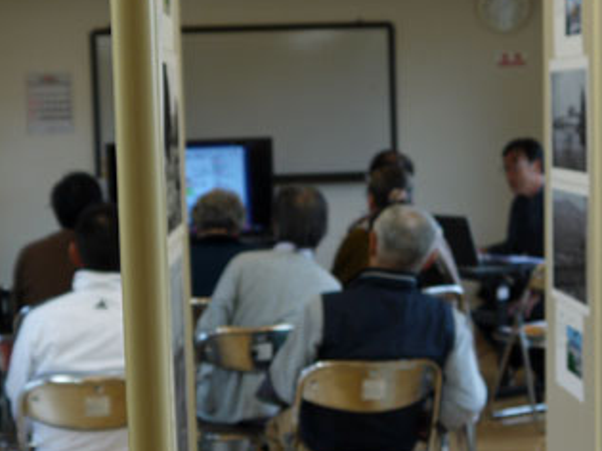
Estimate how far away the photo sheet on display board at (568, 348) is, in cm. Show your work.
Edge pixels: (570, 300), (569, 393)
True size ≈ 22.4 cm
Apparent size = √((570 - 569)² + (393 - 300)²) = 93 px
Focal length ≈ 1290 px
Depth = focal length · true size / apparent size = 1290 · 22.4 / 93 = 310.7 cm
